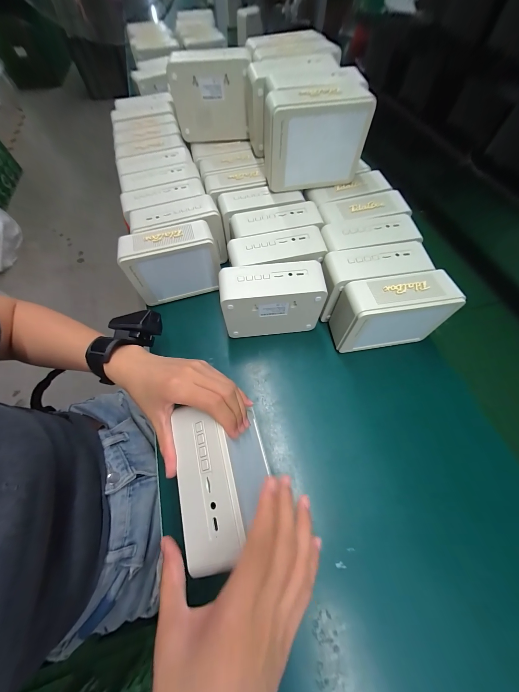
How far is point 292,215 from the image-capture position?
363 mm

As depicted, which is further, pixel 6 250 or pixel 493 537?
pixel 6 250

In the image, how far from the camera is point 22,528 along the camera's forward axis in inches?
6.90

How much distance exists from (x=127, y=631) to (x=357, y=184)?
0.948m

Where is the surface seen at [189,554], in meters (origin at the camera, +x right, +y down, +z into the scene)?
(-0.056, 0.167, 0.189)

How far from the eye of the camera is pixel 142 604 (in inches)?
13.66

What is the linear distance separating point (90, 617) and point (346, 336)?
1.581ft

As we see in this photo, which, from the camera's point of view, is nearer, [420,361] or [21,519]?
[21,519]

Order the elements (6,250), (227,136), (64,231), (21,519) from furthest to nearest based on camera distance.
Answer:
(64,231) > (6,250) > (227,136) > (21,519)

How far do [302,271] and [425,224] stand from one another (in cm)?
40.0

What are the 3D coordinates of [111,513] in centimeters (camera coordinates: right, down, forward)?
(-19.4, 21.9, 30.8)

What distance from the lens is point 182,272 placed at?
1.238 ft

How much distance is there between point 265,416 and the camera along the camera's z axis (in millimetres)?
330

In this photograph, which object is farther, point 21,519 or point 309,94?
point 309,94

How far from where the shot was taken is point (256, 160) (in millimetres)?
430

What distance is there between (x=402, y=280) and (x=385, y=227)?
9.9cm

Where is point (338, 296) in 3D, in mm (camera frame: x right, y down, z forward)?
(110, -69, 328)

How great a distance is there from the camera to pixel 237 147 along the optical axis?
45.4 cm

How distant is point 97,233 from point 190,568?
6.944 ft

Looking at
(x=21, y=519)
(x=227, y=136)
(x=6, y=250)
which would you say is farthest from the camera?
(x=6, y=250)

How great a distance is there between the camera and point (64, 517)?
0.812 ft

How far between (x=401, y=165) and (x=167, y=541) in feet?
3.206

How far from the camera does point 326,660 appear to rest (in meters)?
0.227
